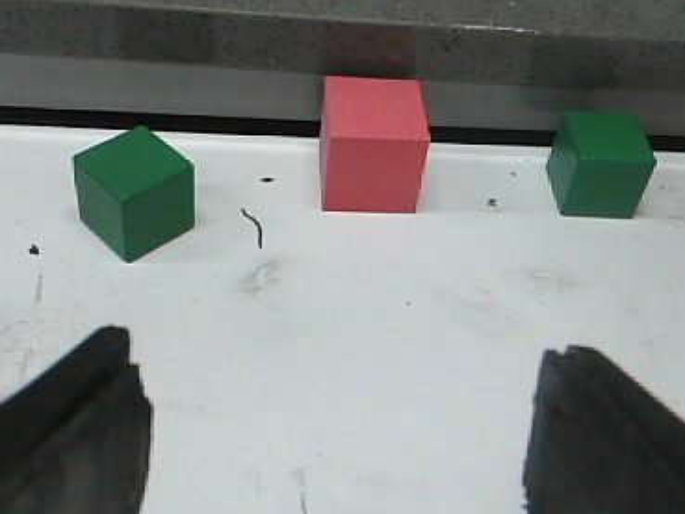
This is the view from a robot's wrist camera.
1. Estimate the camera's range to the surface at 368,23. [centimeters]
54.7cm
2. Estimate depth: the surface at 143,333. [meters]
0.486m
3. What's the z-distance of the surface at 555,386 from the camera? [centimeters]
11.3cm
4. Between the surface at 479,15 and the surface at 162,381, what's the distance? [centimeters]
29.4cm
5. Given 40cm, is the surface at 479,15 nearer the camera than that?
no
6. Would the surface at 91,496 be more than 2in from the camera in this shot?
yes
